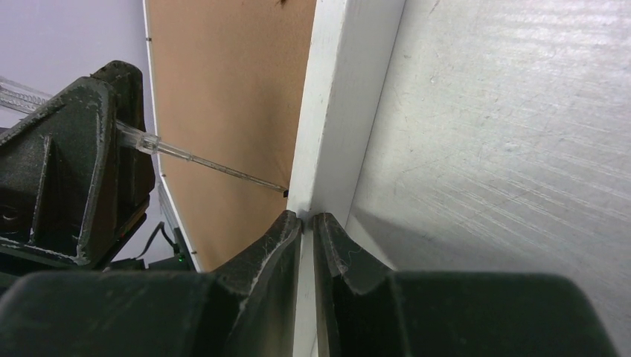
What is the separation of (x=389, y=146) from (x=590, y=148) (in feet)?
0.213

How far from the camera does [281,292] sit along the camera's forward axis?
79mm

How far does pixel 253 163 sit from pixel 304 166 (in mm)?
107

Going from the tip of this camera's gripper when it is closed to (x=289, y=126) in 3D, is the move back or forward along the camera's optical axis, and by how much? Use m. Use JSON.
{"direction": "forward", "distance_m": 0.036}

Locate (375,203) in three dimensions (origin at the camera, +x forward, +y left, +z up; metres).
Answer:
(0.143, -0.027, -0.011)

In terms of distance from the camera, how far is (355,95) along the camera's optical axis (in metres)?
0.124

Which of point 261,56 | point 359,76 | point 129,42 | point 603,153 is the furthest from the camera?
point 129,42

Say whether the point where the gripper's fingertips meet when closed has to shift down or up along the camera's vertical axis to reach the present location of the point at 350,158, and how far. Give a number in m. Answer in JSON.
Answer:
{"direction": "up", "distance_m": 0.026}

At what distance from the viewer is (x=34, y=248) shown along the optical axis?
13.9 cm

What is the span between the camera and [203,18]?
10.78 inches

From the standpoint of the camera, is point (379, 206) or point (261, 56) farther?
point (261, 56)

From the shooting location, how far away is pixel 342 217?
0.507ft

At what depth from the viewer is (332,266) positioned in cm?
8.1

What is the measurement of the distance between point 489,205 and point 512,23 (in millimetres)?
52

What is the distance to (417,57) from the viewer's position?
113 mm

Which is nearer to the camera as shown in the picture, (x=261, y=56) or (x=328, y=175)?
(x=328, y=175)

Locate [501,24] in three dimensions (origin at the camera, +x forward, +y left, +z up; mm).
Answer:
(88, -52, 42)

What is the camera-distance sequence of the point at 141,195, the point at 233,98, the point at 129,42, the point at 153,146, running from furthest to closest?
the point at 129,42, the point at 233,98, the point at 141,195, the point at 153,146

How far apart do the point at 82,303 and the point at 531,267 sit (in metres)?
0.105

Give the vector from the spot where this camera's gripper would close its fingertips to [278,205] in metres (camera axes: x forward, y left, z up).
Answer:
(0.060, 0.019, 0.000)

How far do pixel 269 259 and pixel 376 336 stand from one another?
49 millimetres

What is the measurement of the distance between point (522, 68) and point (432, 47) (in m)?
0.030

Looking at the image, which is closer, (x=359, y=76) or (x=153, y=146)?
(x=359, y=76)

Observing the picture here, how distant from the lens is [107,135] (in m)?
0.130

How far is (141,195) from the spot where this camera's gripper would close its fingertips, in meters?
0.097

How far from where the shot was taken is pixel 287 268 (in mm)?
95

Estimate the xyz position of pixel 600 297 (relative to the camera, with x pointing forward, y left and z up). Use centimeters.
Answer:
(7.9, -7.1, -3.0)
